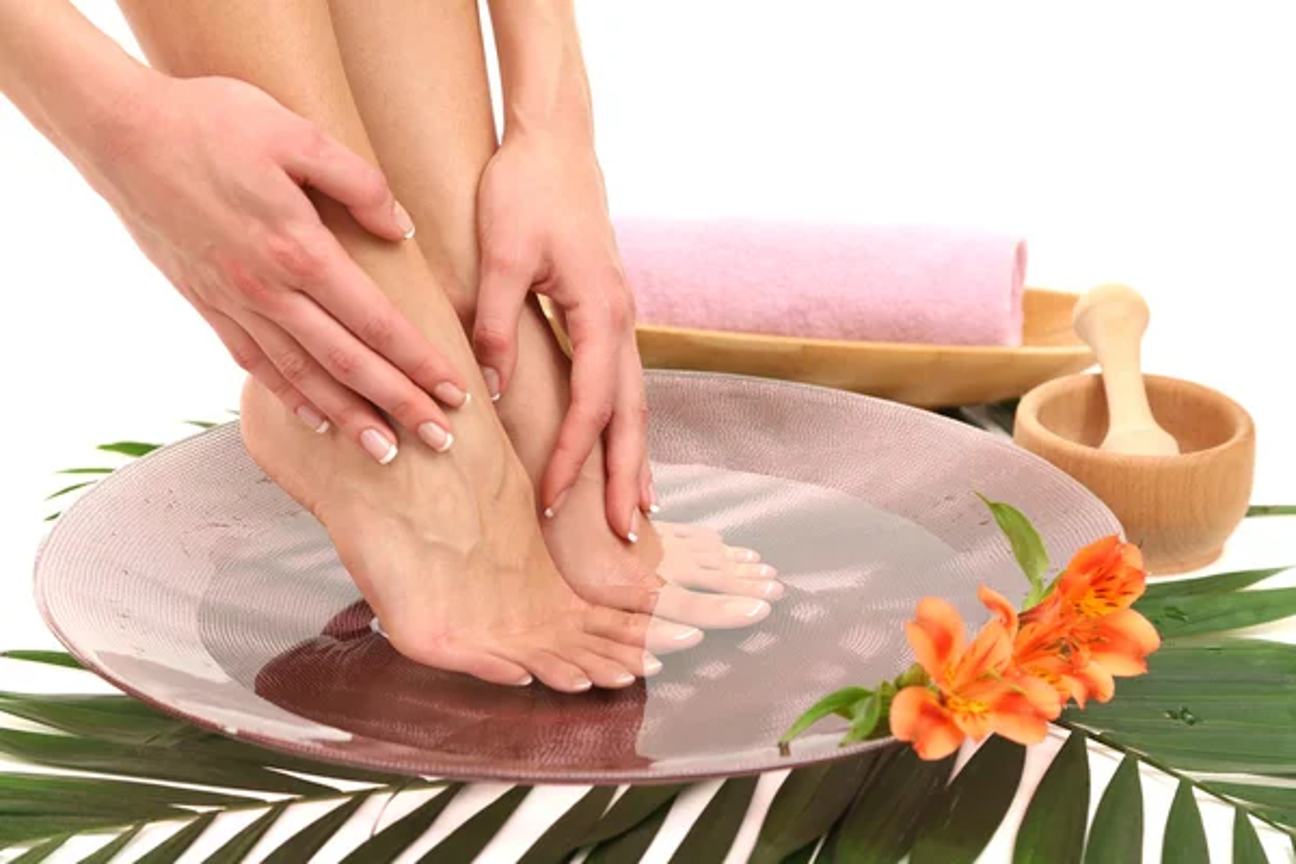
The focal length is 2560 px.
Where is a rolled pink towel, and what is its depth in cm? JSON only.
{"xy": [828, 279], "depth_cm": 169.0}
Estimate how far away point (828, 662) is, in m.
1.30
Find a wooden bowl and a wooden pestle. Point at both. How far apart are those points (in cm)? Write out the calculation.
Wooden bowl: pixel (888, 359), depth ≈ 162.5 cm
Wooden pestle: pixel (1122, 368), depth ≈ 152.3 cm
Difference in the image plane ≈ 12.9 cm
Depth difference = 162.5 - 152.3 = 10.2 cm
Total distance = √(difference in the image plane² + depth difference²) = √(12.9² + 10.2²) = 16.4 cm
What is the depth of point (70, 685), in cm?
136.9
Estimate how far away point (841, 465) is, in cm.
151.0
